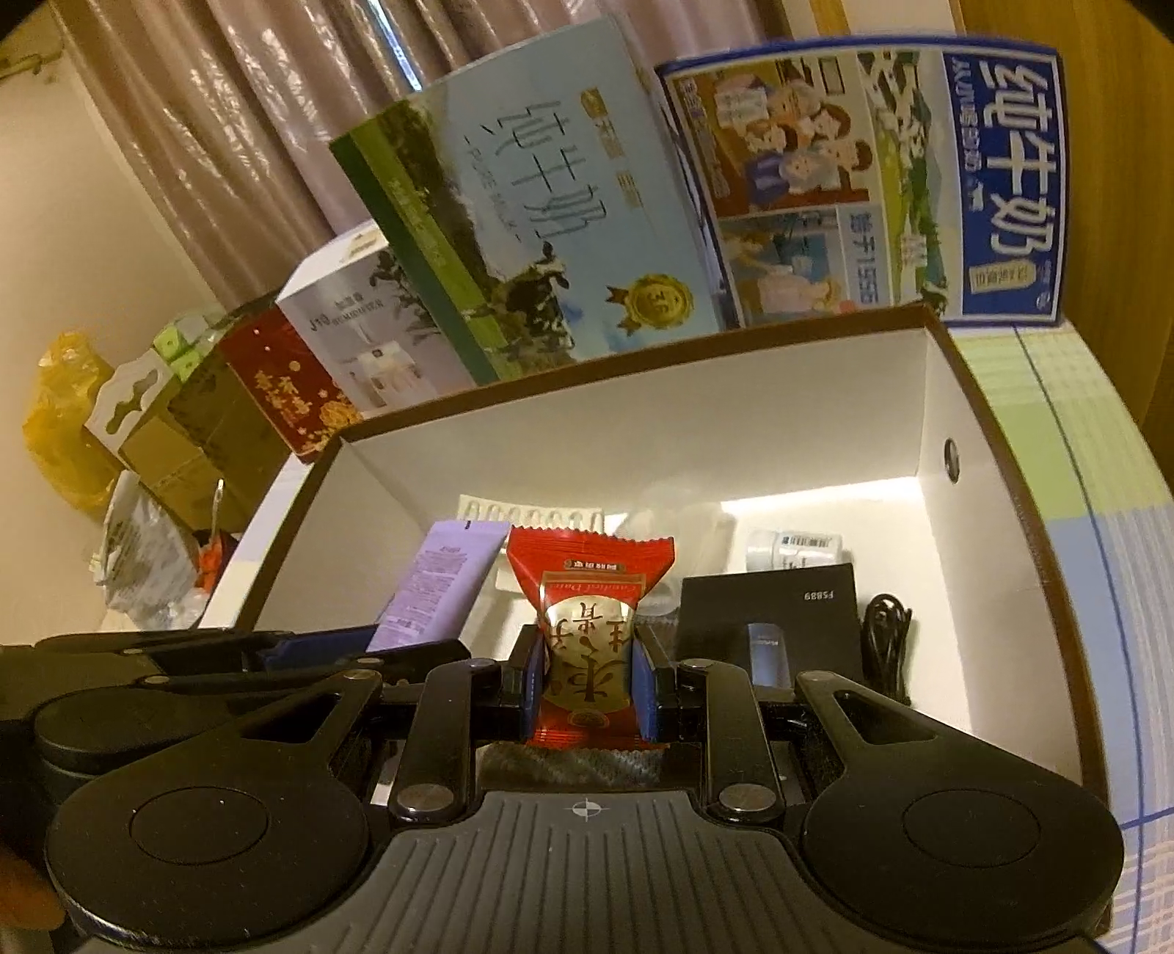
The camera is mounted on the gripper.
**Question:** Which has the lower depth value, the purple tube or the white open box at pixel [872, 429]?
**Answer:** The purple tube is closer.

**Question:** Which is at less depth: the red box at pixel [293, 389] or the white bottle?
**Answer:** I'd say the white bottle.

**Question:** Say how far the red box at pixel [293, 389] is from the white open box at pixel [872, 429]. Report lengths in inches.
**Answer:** 19 inches

